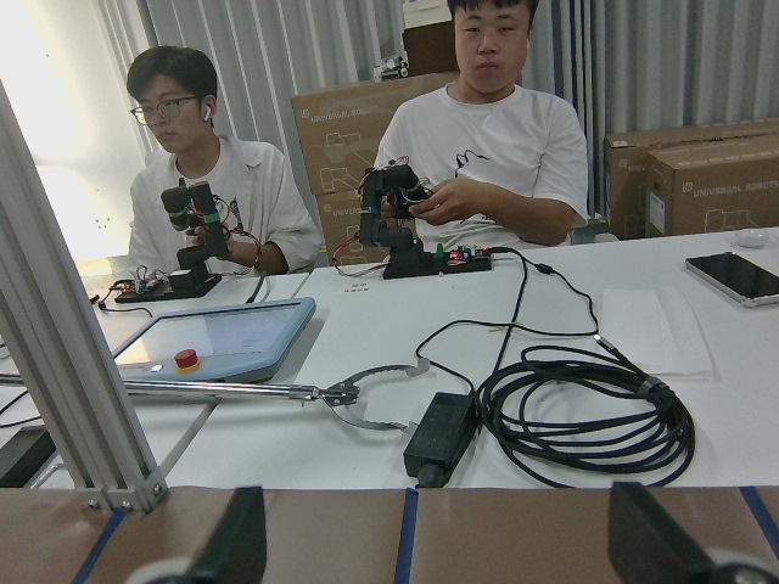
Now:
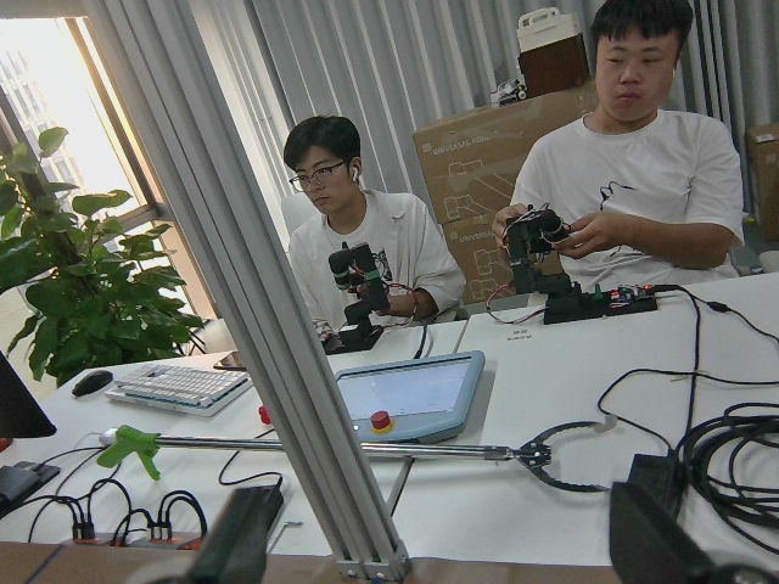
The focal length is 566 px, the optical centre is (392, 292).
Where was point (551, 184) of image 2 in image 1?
[411, 148]
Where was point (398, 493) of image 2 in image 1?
[194, 433]
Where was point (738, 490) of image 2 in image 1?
[524, 426]
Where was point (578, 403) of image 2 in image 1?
[397, 349]
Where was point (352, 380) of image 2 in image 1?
[170, 322]
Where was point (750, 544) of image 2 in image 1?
[525, 476]
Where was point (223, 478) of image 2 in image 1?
[1, 419]
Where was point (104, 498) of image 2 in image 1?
out of view
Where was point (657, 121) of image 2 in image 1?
[514, 96]
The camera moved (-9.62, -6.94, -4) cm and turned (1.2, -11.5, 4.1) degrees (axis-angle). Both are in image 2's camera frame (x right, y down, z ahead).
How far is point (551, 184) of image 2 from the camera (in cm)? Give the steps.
Same point in image 1: (411, 148)
Lens distortion: small
With the camera's turn undone = (411, 148) rotated by (-1.2, 11.5, -4.1) degrees = (516, 152)
Parallax in x = 516 - 551 = -35 px
Pixels from centre = 516 - 392 = 124 px
Depth = (focal length * move right - pixels from centre * move ahead) / parallax = (566 * (-9.62) - 124 * (-4)) / (-35) = (-5444.92 - (-496)) / (-35) = -4948.92 / (-35) = 141.4 cm
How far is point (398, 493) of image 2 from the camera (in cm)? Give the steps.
Same point in image 1: (194, 433)
Lens distortion: small
With the camera's turn undone = (194, 433) rotated by (-1.2, 11.5, -4.1) degrees = (324, 448)
Parallax in x = 324 - 398 = -74 px
Pixels from centre = 324 - 392 = -68 px
Depth = (focal length * move right - pixels from centre * move ahead) / parallax = (566 * (-9.62) - (-68) * (-4)) / (-74) = (-5444.92 - 272) / (-74) = -5716.92 / (-74) = 77.3 cm
